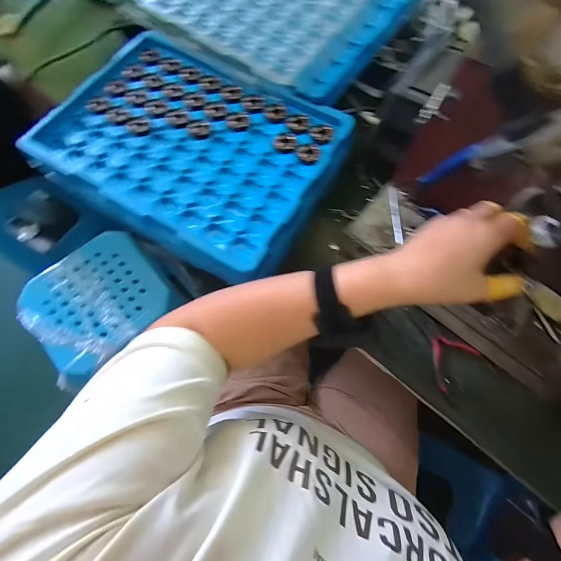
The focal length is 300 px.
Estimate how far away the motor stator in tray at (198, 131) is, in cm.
42.4
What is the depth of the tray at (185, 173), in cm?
40.6
